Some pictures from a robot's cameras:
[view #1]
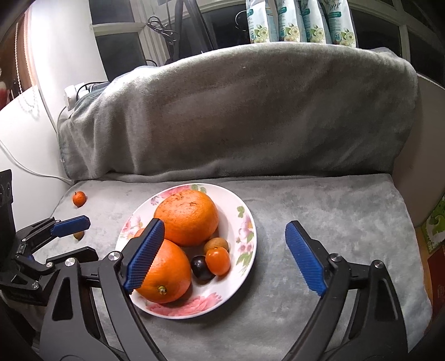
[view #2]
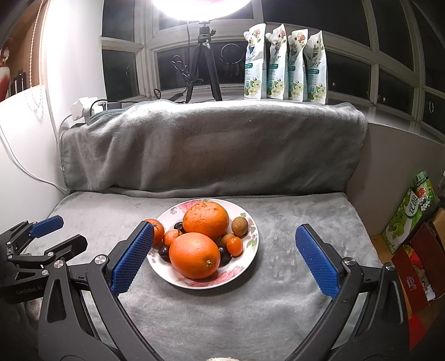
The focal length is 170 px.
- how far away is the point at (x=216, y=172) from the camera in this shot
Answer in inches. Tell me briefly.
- I'd say 14.2 inches.
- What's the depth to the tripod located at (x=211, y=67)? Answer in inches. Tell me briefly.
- 13.2 inches.
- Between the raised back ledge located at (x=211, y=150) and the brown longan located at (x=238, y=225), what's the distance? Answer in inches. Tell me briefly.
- Around 6.0 inches.
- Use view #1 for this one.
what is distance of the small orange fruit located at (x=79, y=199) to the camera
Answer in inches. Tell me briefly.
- I'd say 12.3 inches.
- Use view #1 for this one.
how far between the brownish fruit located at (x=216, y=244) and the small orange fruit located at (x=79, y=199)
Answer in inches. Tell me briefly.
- Looks like 15.1 inches.
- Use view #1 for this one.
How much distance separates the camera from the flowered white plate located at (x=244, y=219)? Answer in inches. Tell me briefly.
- It's about 7.2 inches away.
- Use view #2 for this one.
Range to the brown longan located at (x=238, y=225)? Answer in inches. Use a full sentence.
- The camera is 10.0 inches from the brown longan located at (x=238, y=225).
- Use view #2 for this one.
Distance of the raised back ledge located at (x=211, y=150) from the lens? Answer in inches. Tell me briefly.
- It's roughly 12.9 inches from the lens.
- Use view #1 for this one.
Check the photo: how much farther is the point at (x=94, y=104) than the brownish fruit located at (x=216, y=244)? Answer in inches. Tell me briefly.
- 3.2 inches, approximately.
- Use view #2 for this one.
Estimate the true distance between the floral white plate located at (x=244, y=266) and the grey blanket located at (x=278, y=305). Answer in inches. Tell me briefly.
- Looks like 3.0 inches.
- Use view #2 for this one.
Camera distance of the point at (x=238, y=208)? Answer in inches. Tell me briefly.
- About 11.9 inches.
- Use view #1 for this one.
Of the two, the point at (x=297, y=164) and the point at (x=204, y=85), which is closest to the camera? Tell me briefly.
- The point at (x=204, y=85) is closer to the camera.
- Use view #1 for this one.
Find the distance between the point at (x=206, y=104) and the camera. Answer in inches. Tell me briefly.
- Close to 8.3 inches.
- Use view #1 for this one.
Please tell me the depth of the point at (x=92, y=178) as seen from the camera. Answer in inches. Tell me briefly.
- Around 15.6 inches.
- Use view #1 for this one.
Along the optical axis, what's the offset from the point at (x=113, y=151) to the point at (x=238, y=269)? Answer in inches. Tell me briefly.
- I'd say -6.5 inches.
